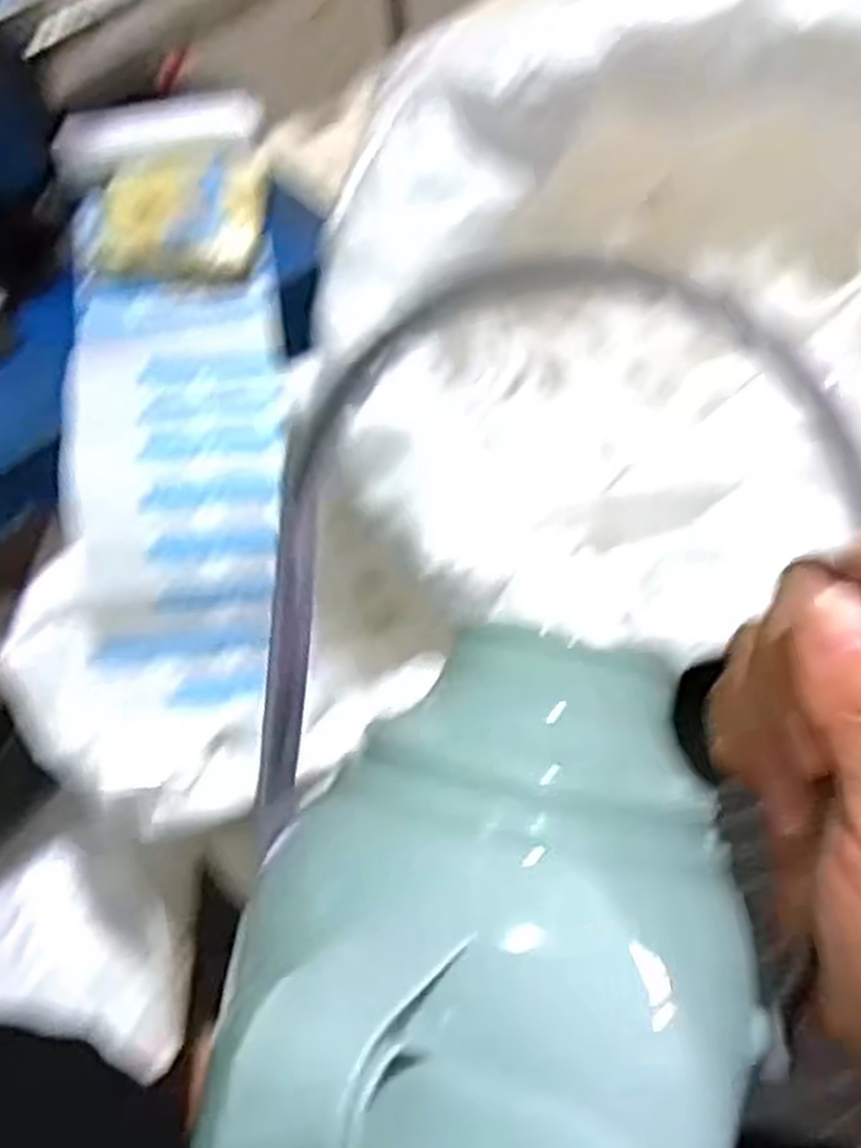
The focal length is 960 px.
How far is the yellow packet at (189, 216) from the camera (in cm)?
58.0
